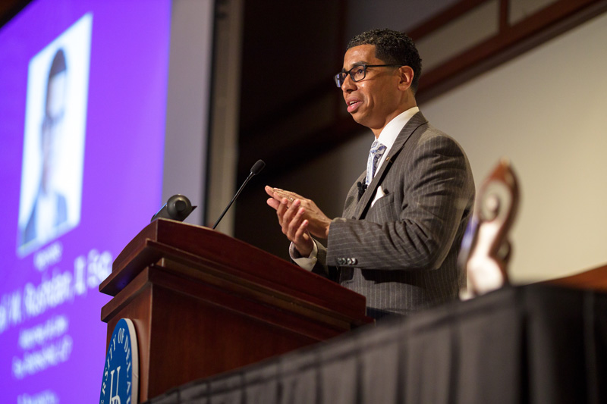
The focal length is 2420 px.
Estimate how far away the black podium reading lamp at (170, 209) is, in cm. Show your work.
Edges: (150, 221), (196, 206)
Physical span parallel to the image plane ≈ 11.2 cm
Span in pixels = sqrt((196 - 150)^2 + (221 - 206)^2) = 48 px
Depth = focal length * physical span / span in pixels = 2420 * 11.2 / 48 = 564.7 cm
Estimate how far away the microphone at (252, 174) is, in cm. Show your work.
Edges: (262, 160), (211, 228)
Physical span parallel to the image plane ≈ 20.1 cm
Span in pixels = sqrt((262 - 211)^2 + (228 - 160)^2) = 85 px
Depth = focal length * physical span / span in pixels = 2420 * 20.1 / 85 = 572.3 cm
